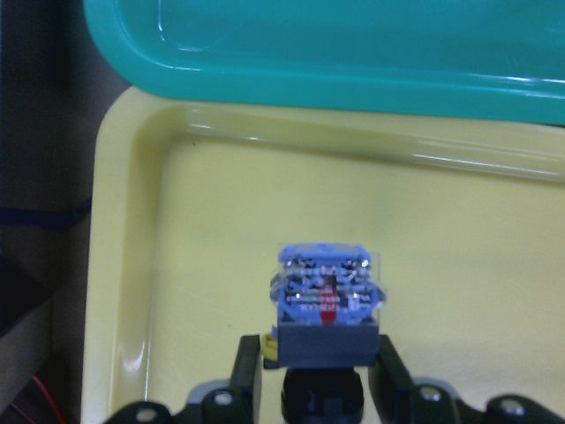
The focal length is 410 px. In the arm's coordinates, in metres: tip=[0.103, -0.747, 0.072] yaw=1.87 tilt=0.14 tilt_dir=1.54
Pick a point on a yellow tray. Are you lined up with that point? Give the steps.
Yellow tray: at (205, 185)
Spot straight below the gripper: (315, 362)
Gap right in the picture ≈ -0.044 m
Gap up in the picture ≈ 0.066 m
Picture right, in the arm's axes = (cos(yaw), sin(yaw)) = (cos(1.87), sin(1.87)) = (-0.295, 0.956)
Picture up, in the arm's axes = (-sin(yaw), cos(yaw)) = (-0.956, -0.295)
Move = gap right * picture right + gap up * picture up = -0.044 * (-0.295, 0.956) + 0.066 * (-0.956, -0.295) = (-0.050, -0.062) m
Target = tip + move = (0.103, -0.747) + (-0.050, -0.062) = (0.053, -0.809) m
Length of the move = sqrt((-0.050)^2 + (-0.062)^2) = 0.080 m
Lined up (within 0.02 m)? 0.080 >= 0.02, so no
